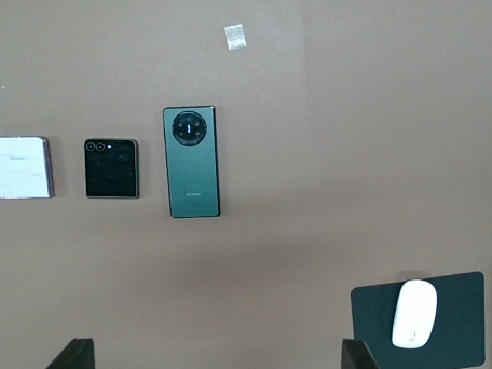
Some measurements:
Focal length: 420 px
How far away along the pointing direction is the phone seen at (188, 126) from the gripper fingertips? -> about 42.2 cm
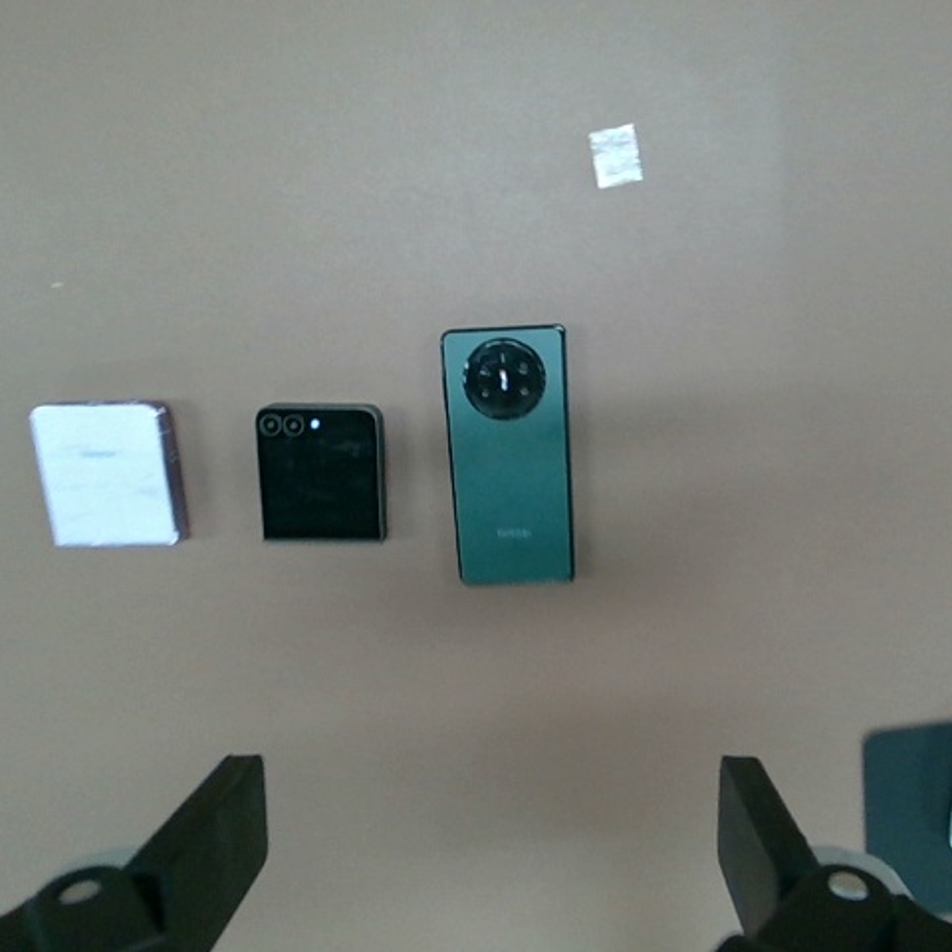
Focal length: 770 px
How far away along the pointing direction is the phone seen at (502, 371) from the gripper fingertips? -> about 28.8 cm
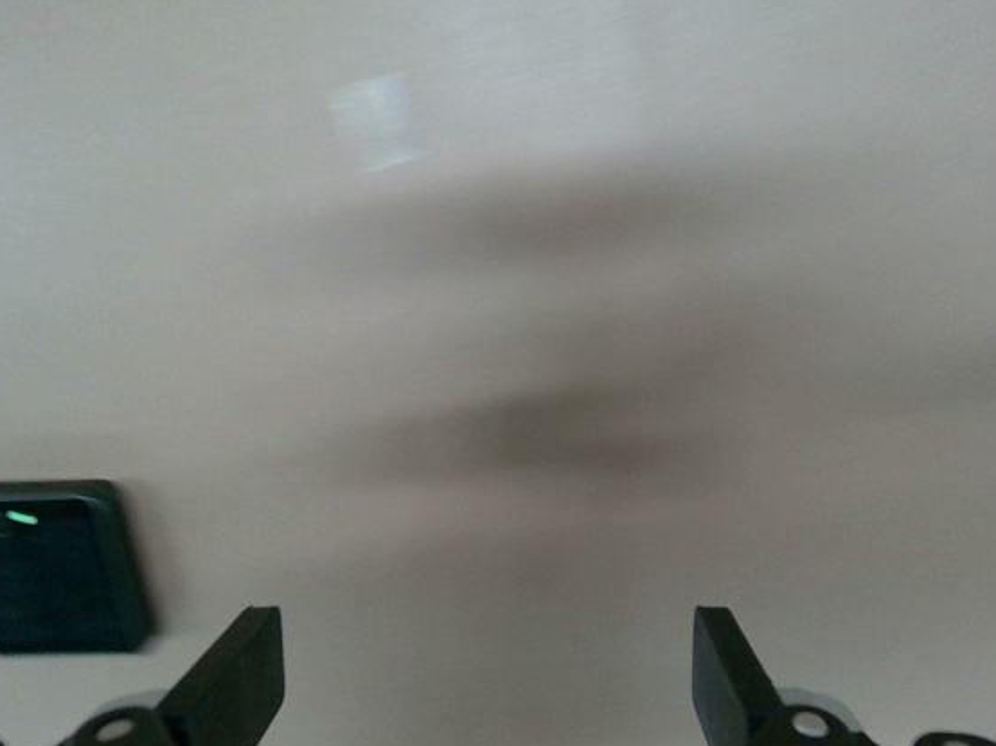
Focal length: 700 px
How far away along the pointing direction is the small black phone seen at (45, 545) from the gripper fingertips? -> about 13.6 cm
